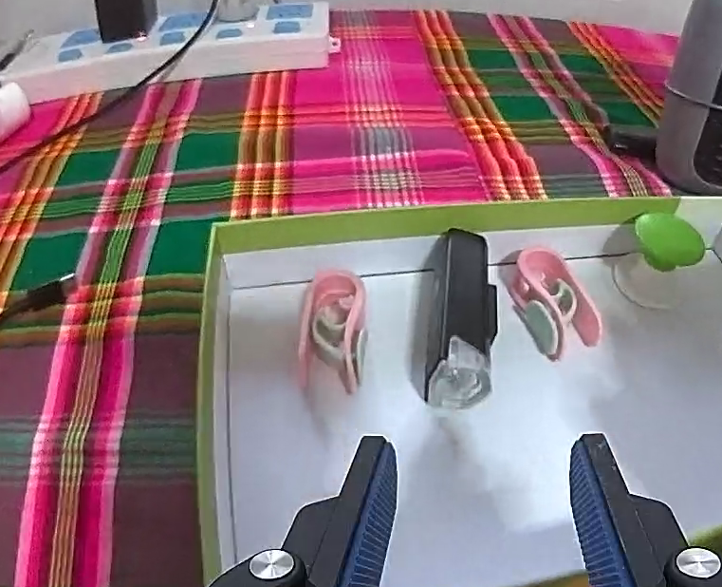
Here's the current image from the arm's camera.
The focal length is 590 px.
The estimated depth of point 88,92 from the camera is 37 centimetres.
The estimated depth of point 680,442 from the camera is 19 centimetres.
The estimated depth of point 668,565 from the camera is 7 centimetres.
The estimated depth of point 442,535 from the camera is 17 centimetres.
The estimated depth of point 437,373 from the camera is 19 centimetres.
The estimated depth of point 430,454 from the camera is 19 centimetres.
